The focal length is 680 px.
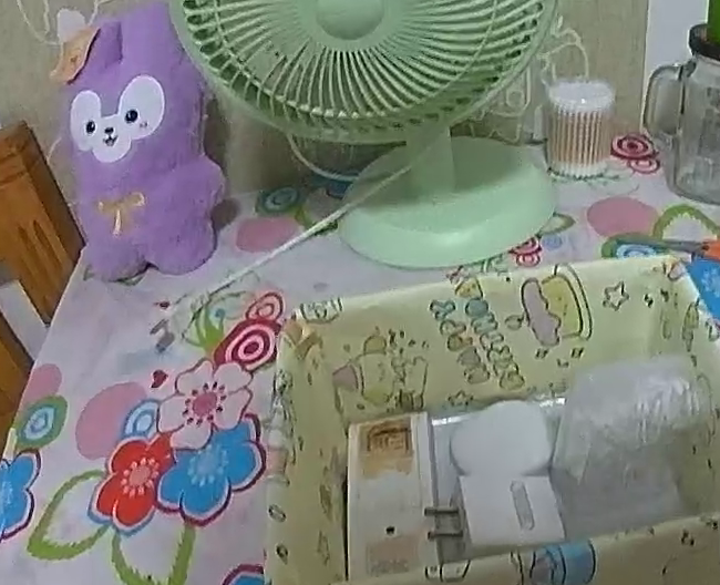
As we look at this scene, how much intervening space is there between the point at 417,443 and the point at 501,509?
0.207 feet

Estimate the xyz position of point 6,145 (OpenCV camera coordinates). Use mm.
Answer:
(-325, -146, 552)

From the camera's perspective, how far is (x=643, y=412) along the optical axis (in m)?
0.264

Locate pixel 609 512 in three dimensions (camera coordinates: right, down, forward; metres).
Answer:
(0.111, 0.097, 0.277)

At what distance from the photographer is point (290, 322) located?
32.3cm

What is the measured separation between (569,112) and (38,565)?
503 millimetres

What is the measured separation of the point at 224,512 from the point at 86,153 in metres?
0.321

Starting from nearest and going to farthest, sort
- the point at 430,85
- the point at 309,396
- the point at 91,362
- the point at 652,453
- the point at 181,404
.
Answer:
the point at 652,453
the point at 309,396
the point at 430,85
the point at 181,404
the point at 91,362

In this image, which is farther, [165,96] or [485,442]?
[165,96]

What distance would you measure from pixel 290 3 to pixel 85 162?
26.4 cm

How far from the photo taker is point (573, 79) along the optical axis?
547mm

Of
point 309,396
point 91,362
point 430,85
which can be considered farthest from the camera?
point 91,362

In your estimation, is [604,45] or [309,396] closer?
[309,396]

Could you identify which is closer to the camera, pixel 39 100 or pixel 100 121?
pixel 100 121

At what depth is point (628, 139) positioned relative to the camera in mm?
599

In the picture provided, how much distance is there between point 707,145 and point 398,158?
255 mm

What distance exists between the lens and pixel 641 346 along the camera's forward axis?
33.4 cm

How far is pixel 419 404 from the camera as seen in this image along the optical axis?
0.360 m

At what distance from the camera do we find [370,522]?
0.310m

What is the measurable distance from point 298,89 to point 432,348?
0.169 metres

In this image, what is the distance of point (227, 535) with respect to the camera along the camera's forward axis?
0.355 metres

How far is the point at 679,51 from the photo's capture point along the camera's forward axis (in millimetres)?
560

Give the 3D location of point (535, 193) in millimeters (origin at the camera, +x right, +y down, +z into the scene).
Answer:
(134, -80, 521)
